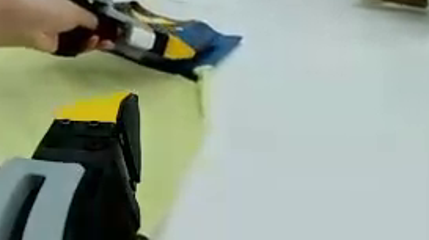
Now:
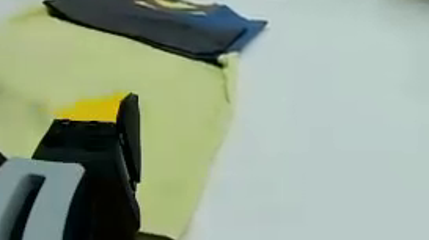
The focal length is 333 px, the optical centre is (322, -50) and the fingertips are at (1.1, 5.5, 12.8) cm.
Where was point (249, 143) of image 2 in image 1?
[221, 152]
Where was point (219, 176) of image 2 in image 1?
[194, 182]
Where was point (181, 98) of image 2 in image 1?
[156, 109]
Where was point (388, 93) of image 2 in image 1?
[360, 105]
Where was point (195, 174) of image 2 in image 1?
[170, 180]
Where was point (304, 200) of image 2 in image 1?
[274, 204]
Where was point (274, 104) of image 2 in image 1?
[246, 115]
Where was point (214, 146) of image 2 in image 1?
[188, 155]
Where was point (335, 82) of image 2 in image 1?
[308, 95]
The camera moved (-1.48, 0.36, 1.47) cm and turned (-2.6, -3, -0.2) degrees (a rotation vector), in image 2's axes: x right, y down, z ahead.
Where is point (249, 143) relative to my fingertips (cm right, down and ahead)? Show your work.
In image 1: (221, 152)
Lens distortion: too large to triangulate
Estimated depth ≈ 23.8 cm
Right of the camera ≈ -6.1 cm
Down from the camera ≈ 16.1 cm
Offset = (right, down, depth) − fingertips = (-6.1, 16.1, 23.8) − (1.1, 5.5, 12.8) = (-7.2, 10.6, 11.0) cm
Between the fingers? no
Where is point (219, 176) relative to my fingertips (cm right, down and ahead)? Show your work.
In image 1: (194, 182)
Lens distortion: too large to triangulate
Estimated depth ≈ 19.2 cm
Right of the camera ≈ -7.5 cm
Down from the camera ≈ 16.5 cm
Offset = (right, down, depth) − fingertips = (-7.5, 16.5, 19.2) − (1.1, 5.5, 12.8) = (-8.6, 11.0, 6.4) cm
Between the fingers? no
